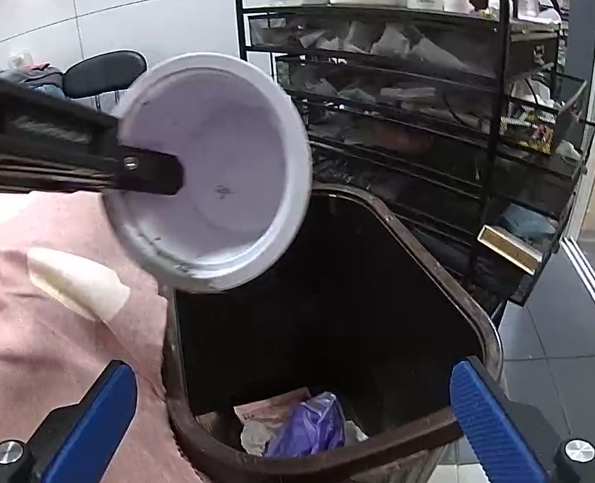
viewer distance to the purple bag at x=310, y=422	0.442 meters
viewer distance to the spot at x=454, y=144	0.580 meters
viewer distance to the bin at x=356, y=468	0.189 meters
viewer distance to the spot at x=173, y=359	0.240 meters
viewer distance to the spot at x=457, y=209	0.584 meters
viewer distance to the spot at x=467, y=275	0.585 meters
